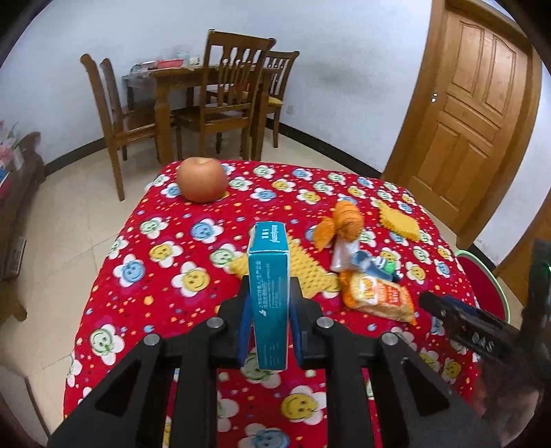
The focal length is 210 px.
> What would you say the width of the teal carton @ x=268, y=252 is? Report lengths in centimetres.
1.7 centimetres
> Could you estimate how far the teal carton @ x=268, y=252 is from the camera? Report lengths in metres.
0.086 metres
